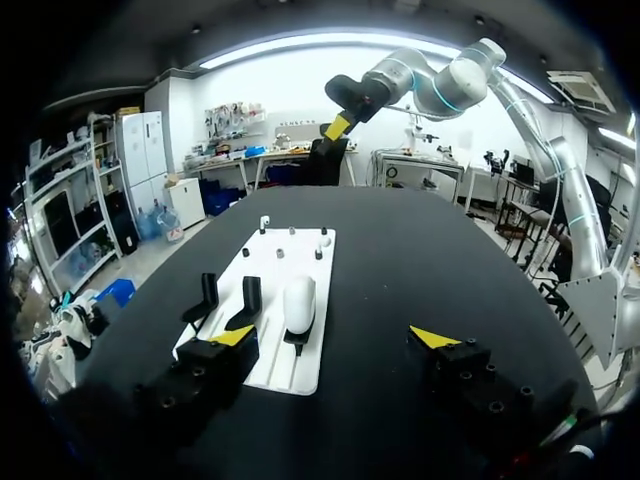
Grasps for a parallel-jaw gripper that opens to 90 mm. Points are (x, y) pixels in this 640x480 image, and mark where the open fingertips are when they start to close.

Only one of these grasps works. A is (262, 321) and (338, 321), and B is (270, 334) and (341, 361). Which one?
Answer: A

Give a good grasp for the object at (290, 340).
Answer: [[275, 314], [325, 317]]

